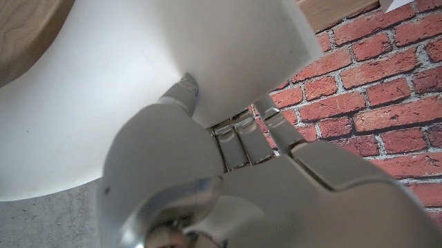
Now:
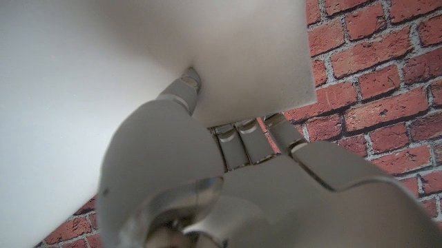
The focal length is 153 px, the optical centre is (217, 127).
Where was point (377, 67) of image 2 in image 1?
[385, 80]
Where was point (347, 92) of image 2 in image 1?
[355, 100]
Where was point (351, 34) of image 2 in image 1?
[358, 56]
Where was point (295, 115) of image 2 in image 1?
[309, 116]
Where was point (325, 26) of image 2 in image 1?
[335, 52]
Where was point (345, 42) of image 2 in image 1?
[352, 62]
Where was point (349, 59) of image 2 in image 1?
[357, 74]
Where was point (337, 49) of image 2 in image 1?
[345, 67]
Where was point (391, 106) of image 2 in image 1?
[402, 112]
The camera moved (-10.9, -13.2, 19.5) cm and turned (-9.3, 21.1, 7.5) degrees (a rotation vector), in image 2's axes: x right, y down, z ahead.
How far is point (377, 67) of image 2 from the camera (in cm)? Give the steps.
Match in image 1: (385, 80)
Lens distortion: small, but non-square pixels can throw off triangulation
Depth ≈ 37.5 cm
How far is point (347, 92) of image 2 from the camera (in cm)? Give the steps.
Match in image 1: (355, 100)
Lens distortion: small
With the camera's turn undone = (355, 100) rotated by (9.3, -21.1, -7.5) degrees = (274, 70)
Shift in x = 274 − 347 = -73 px
Pixels from centre = 274 − 217 = 57 px
Depth = (focal length × move right − pixels from centre × move ahead) ÷ shift = (153 × (-10.9) − 57 × 19.5) ÷ (-73) = (-1667.7 − 1111.5) ÷ (-73) = -2779.2 ÷ (-73) = 38.1 cm
